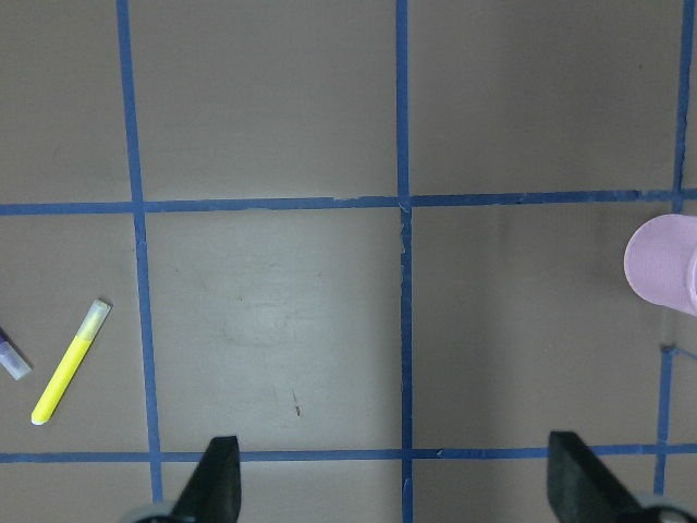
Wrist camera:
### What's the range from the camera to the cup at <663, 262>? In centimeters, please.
39.0

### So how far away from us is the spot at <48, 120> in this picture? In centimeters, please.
44.8

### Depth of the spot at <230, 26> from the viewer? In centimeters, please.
43.5

